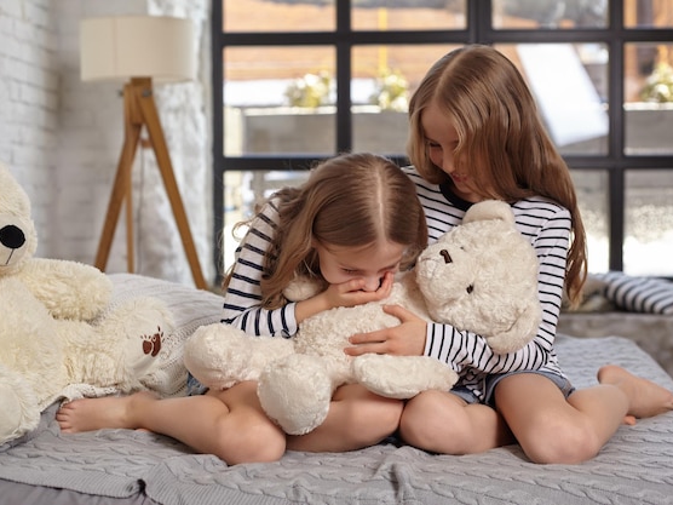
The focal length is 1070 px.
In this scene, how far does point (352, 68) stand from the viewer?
4.82 meters

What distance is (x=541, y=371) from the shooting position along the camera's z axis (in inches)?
75.6

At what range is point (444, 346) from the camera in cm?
177

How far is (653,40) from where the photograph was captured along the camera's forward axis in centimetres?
477

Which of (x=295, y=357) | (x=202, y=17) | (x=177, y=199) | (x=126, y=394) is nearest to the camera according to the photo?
(x=295, y=357)

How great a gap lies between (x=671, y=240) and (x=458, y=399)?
11.0 ft

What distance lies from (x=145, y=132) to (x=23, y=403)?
8.84 feet

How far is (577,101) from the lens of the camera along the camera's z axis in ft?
15.8

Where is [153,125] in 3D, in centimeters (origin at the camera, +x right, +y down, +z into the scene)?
(-66, -46, 382)

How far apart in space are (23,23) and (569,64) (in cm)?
238

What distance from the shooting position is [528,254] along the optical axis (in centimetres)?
184

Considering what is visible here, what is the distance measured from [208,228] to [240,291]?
289 centimetres

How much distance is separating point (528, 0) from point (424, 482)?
11.9 feet

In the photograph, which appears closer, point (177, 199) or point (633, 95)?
point (177, 199)

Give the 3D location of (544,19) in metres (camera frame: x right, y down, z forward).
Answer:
(0.93, -1.05, 4.80)

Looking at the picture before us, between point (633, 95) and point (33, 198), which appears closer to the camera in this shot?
point (33, 198)

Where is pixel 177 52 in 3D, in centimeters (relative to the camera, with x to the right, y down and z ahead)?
(-55, -69, 371)

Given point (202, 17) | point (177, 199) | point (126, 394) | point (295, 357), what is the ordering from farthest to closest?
1. point (202, 17)
2. point (177, 199)
3. point (126, 394)
4. point (295, 357)

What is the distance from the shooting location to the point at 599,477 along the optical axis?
1.56m

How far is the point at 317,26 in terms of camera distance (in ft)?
15.8

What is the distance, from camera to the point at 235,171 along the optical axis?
481 cm

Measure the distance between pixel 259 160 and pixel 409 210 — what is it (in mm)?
3016
